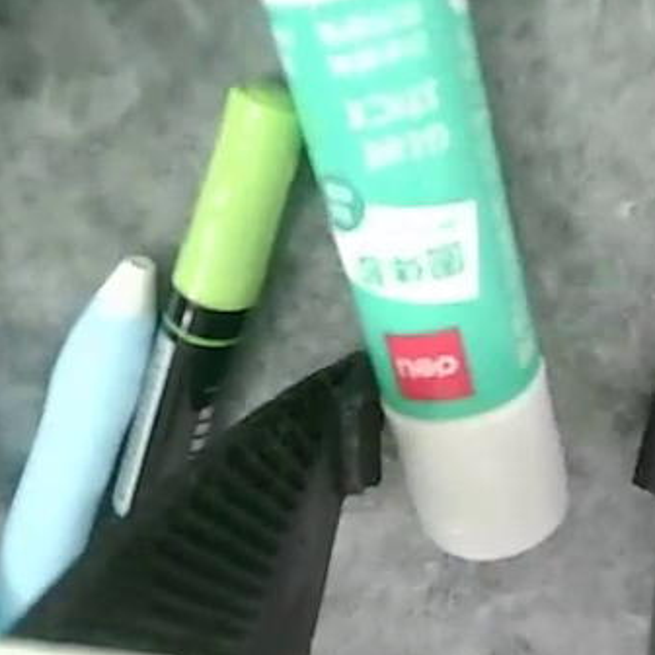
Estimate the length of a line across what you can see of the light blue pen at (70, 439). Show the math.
Real size ≈ 1.0 cm
Opposite edges: (38, 429), (118, 454)
Size in the image = √((118 − 38)² + (454 − 429)²) = 84 px
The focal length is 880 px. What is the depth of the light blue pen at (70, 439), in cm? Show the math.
Depth = focal length × real size ÷ size in the image = 880 × 1.0 ÷ 84 = 10.5 cm
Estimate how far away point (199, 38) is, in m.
0.10
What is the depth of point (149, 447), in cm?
11.0
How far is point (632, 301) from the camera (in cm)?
11.4
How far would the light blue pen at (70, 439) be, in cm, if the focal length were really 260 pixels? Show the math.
Depth = focal length × real size ÷ size in the image = 260 × 1.0 ÷ 84 = 3.1 cm
